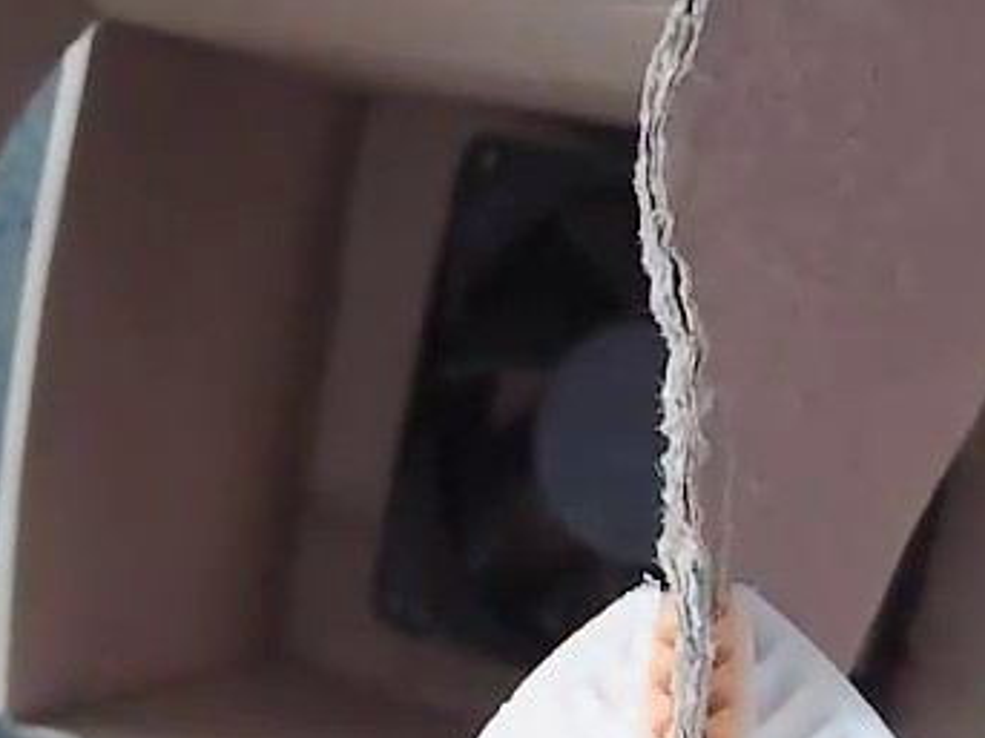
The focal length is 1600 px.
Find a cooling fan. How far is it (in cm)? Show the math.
Location: (552, 440)
Edge pixels: (500, 655), (579, 142)
Span in pixels = √((579 - 500)² + (655 - 142)²) = 519 px
Physical span ≈ 10.1 cm
Depth = focal length · physical span / span in pixels = 1600 · 10.1 / 519 = 31.1 cm
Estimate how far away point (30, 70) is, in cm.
24.1
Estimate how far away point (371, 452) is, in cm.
32.5
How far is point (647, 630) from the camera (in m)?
0.13
